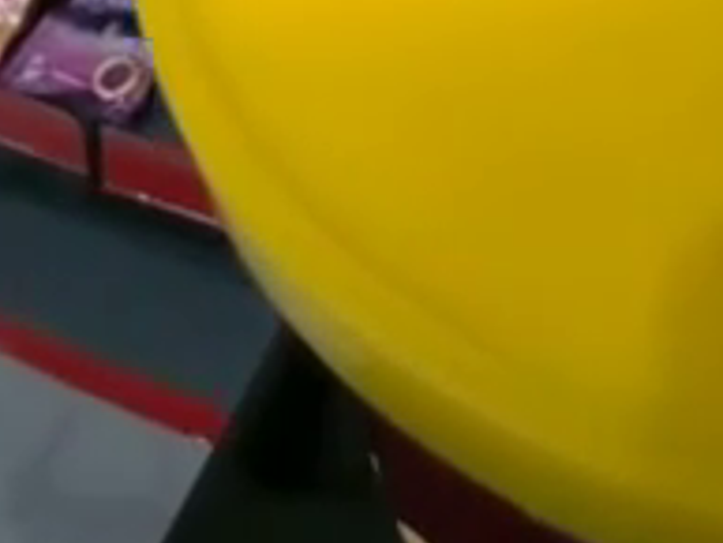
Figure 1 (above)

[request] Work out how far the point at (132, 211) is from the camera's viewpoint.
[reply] Looking through the camera, the point at (132, 211) is about 1.31 metres away.
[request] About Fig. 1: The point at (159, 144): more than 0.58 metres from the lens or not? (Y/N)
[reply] Y
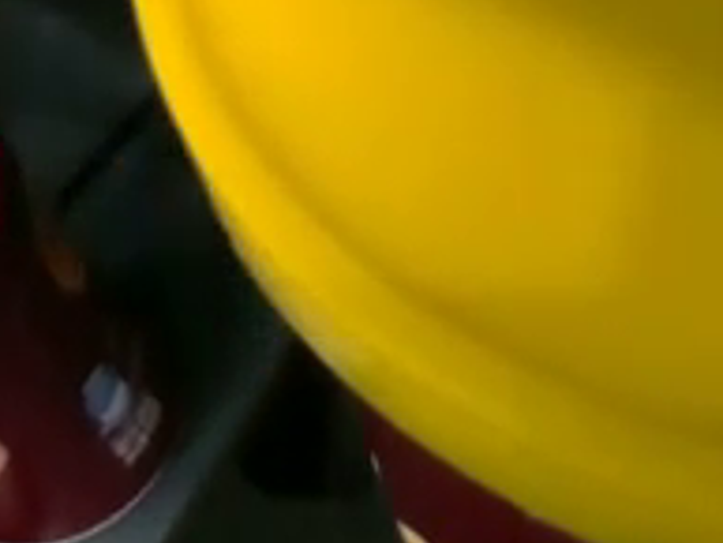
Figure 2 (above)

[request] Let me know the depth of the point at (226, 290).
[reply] The distance from the camera to the point at (226, 290) is 0.34 metres.
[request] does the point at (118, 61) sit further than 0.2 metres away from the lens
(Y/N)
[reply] Y
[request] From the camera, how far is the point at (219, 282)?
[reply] The depth of the point at (219, 282) is 0.34 metres.
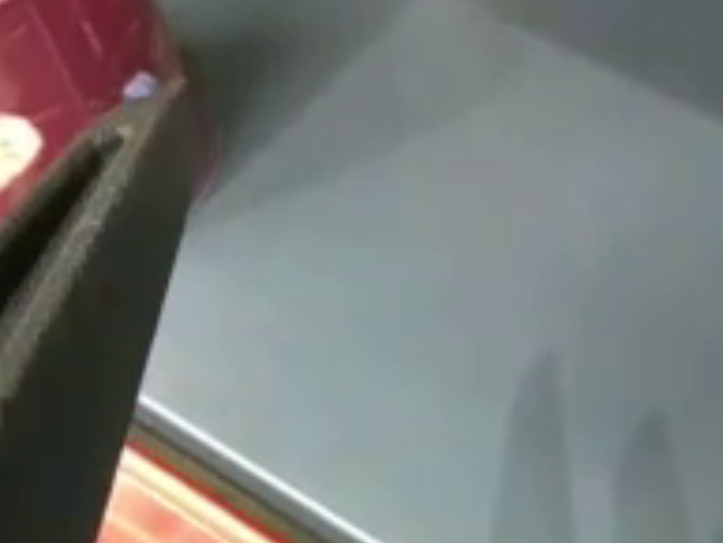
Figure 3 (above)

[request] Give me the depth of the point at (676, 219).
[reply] The estimated depth of the point at (676, 219) from the camera is 0.29 metres.
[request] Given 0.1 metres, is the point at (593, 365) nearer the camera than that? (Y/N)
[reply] N
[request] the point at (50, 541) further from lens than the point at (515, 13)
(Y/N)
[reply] N
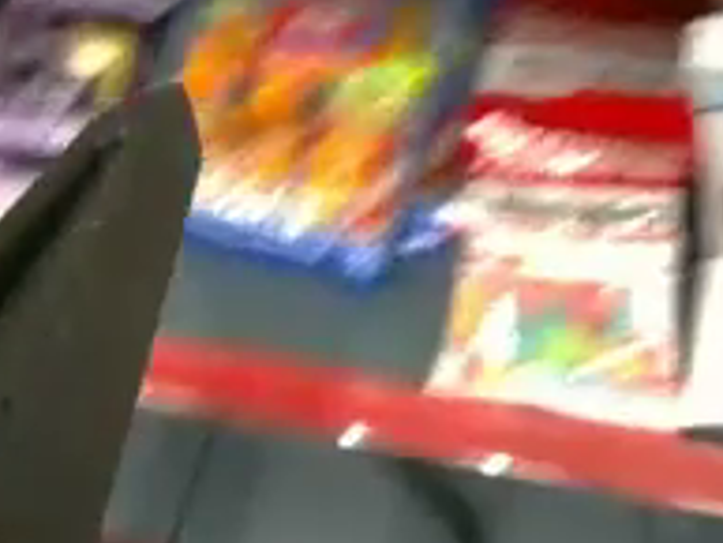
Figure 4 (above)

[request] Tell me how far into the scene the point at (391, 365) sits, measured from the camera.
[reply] The point at (391, 365) has a depth from the camera of 0.64 metres.
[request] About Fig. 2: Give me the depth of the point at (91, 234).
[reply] Along the camera's viewing axis, the point at (91, 234) is 0.36 metres out.
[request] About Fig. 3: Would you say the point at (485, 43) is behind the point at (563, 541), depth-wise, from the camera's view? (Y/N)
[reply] Y
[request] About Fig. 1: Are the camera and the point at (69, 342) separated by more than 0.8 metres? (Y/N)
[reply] Y
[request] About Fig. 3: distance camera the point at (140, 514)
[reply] Relative to the camera, the point at (140, 514) sits at a depth of 0.28 metres.
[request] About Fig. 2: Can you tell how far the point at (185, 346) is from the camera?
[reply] The z-distance from the camera to the point at (185, 346) is 0.34 metres.
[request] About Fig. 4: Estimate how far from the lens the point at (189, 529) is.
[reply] The z-distance from the camera to the point at (189, 529) is 1.03 metres.
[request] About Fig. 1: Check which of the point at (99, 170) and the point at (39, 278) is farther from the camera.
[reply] From the camera's viewpoint, the farther of the point at (99, 170) and the point at (39, 278) is the point at (39, 278).
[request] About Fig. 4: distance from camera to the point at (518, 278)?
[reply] The camera sees the point at (518, 278) at a depth of 0.63 metres.
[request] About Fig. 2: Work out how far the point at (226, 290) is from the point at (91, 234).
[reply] The straight-line distance between the point at (226, 290) and the point at (91, 234) is 0.04 metres.
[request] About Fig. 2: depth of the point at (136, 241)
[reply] From where the picture was taken, the point at (136, 241) is about 0.35 metres away.
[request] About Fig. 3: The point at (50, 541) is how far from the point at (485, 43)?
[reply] A straight line from the point at (485, 43) to the point at (50, 541) would be 0.24 metres long.
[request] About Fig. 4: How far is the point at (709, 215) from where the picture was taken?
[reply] Looking through the camera, the point at (709, 215) is about 0.62 metres away.
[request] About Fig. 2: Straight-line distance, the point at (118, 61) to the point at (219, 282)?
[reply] The straight-line distance between the point at (118, 61) and the point at (219, 282) is 0.09 metres.
